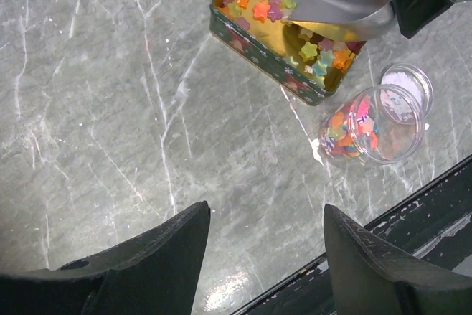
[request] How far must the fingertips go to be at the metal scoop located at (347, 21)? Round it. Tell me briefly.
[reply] From the fingertips, the distance to the metal scoop located at (347, 21) comes to 25 cm.
